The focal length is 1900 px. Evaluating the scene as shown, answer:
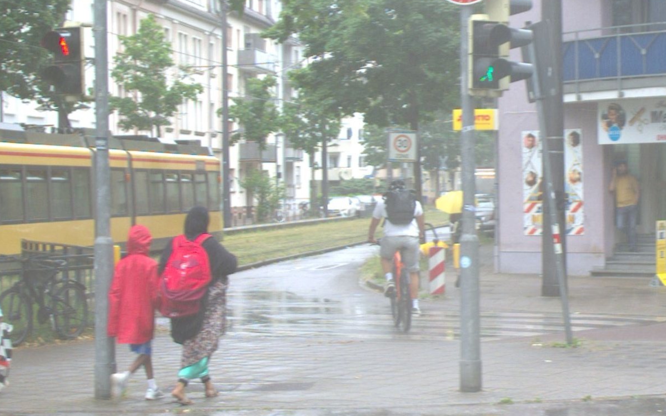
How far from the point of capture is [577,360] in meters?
17.6

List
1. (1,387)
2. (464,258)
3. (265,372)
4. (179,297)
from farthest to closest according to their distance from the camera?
(464,258) → (265,372) → (1,387) → (179,297)

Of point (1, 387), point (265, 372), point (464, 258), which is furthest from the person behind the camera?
point (464, 258)

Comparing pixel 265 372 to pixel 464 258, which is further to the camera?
pixel 464 258

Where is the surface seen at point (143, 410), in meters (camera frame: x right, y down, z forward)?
(-1.44, 1.54, 14.53)

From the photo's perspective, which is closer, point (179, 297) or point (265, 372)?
point (179, 297)

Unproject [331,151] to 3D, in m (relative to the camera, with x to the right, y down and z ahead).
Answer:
(-0.01, -0.45, 15.17)

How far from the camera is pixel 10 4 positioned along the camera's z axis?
53.1 m

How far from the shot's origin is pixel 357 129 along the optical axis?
1522 centimetres

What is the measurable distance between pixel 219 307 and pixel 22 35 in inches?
1563

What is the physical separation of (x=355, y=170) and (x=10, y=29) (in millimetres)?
39067

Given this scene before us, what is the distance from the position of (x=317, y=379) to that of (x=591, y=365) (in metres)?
2.46

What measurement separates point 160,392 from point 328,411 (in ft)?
6.70

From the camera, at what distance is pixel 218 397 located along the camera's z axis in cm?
1527

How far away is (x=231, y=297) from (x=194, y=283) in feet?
1.42

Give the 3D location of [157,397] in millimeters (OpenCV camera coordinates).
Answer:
(-1386, 1488, 15025)

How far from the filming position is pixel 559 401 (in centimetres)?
1461

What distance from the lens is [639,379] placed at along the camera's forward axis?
52.4 ft

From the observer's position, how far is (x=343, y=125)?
1519cm

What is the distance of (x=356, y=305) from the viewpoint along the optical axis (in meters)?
15.2

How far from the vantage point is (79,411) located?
572 inches

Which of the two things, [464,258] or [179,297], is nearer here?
[179,297]

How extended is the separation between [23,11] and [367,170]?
142 feet
